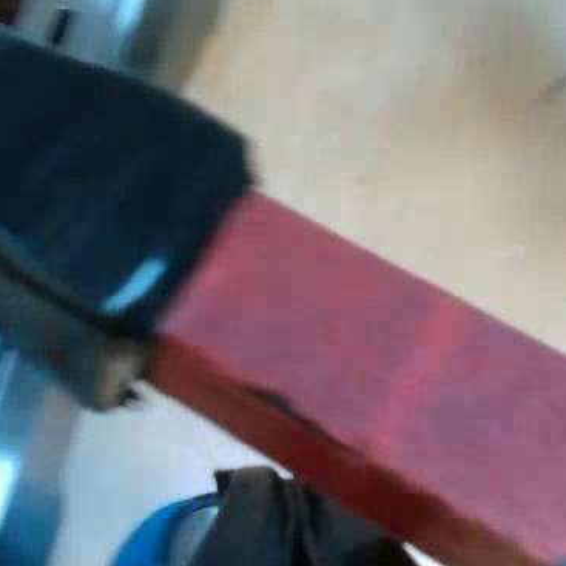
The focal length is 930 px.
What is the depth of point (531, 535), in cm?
8.0
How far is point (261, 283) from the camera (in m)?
0.090
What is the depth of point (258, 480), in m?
0.107
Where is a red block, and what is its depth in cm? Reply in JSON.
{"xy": [471, 438], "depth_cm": 8.4}
